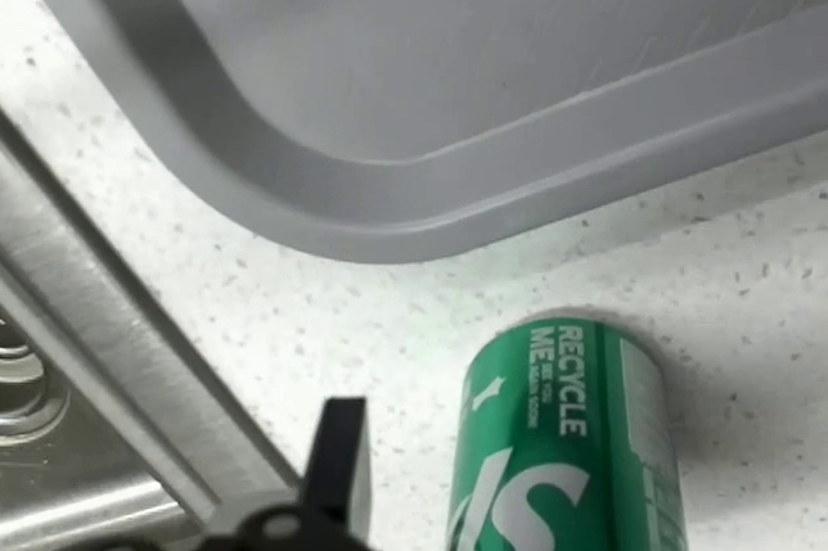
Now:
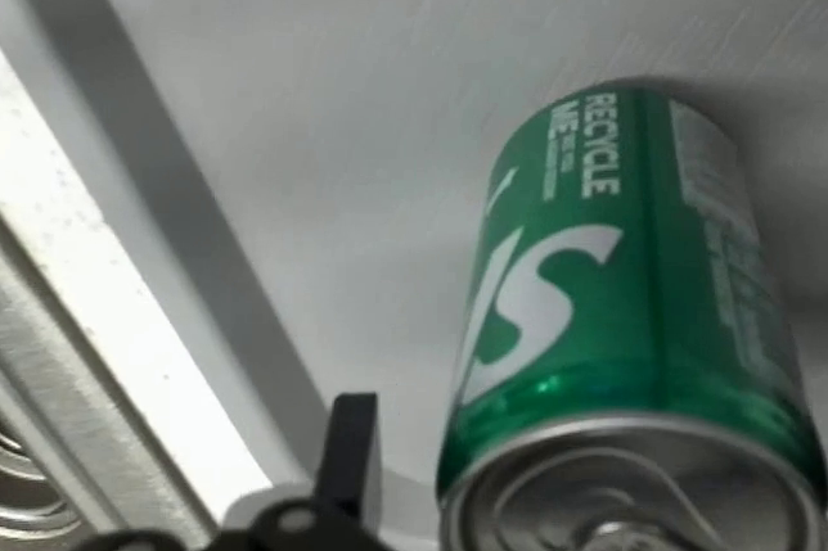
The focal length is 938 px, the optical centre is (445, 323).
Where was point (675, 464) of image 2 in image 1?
out of view
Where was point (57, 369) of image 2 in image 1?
out of view
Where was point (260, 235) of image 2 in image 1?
out of view
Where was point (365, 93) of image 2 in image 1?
out of view
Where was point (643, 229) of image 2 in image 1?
moved
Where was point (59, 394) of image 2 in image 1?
out of view
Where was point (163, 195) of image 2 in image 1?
out of view
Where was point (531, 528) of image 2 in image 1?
out of view
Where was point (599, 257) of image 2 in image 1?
moved
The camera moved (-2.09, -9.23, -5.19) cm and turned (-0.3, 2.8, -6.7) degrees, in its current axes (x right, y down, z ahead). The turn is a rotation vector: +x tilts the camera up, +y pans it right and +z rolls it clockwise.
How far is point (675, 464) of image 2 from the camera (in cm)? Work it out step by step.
In image 1: out of view, so can't triangulate
Depth by eye: about 12.6 cm
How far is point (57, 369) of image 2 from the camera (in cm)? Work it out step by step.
In image 1: out of view, so can't triangulate
Depth by eye: about 27.3 cm
